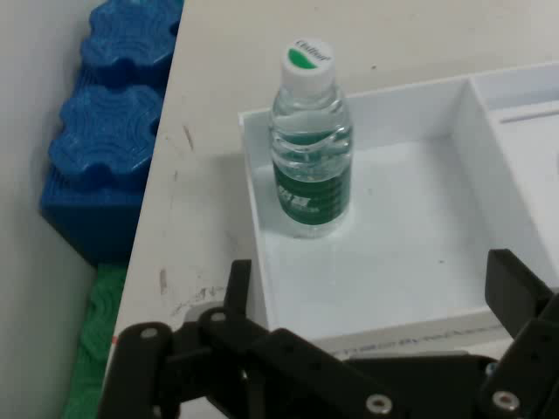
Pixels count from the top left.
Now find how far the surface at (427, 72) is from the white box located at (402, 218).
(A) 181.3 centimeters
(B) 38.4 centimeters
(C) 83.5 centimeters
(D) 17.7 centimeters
(D) 17.7 centimeters
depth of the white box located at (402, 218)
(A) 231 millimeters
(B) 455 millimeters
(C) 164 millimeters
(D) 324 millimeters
(B) 455 millimeters
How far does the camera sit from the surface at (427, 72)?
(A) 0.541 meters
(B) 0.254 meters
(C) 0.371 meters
(A) 0.541 meters
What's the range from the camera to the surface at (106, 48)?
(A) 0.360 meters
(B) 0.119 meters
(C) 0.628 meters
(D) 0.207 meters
(C) 0.628 meters
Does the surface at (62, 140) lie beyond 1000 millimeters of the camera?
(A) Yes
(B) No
(B) No
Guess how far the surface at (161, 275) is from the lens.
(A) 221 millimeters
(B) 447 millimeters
(B) 447 millimeters
